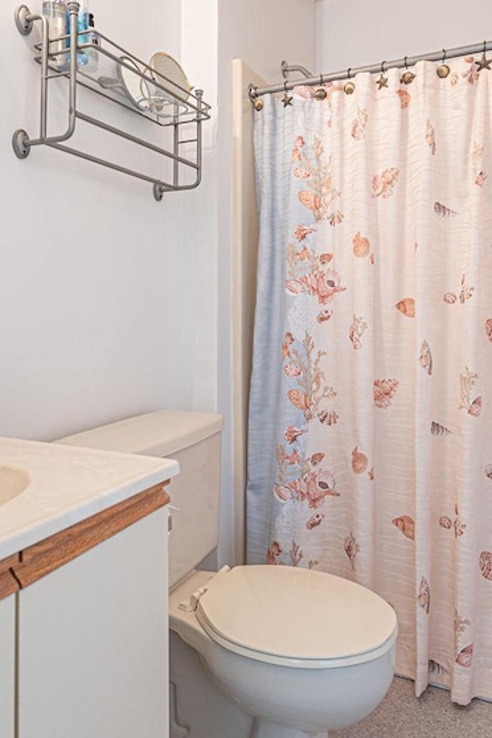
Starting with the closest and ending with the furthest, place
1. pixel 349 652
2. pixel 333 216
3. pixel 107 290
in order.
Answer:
pixel 349 652 < pixel 107 290 < pixel 333 216

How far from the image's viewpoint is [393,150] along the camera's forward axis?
6.15 ft

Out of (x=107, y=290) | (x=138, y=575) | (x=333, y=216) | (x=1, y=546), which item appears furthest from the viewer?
(x=333, y=216)

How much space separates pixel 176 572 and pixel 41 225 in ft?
2.84

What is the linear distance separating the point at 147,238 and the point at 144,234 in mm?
17

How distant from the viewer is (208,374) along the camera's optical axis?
1943 millimetres

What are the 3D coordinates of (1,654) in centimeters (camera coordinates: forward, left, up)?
(68, 26, -30)

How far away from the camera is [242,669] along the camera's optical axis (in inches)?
52.0

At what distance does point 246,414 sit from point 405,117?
1.04m

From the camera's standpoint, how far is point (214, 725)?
155 cm

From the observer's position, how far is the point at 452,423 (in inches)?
73.7

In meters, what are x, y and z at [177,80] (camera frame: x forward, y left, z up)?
(1.74, 0.19, 0.82)

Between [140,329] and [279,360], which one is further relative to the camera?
[279,360]

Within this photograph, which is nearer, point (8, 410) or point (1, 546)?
point (1, 546)

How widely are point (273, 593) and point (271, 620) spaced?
0.13 metres

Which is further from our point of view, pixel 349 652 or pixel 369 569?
pixel 369 569

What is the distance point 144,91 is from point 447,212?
0.93 metres

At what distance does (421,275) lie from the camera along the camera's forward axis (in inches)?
72.3

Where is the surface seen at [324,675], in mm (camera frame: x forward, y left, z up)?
(1265, -150, -589)

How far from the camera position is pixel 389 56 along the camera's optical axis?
2.58m

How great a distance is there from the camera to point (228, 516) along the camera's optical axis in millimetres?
2042

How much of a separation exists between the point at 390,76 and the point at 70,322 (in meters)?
1.21

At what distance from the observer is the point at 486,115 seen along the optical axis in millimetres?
1778
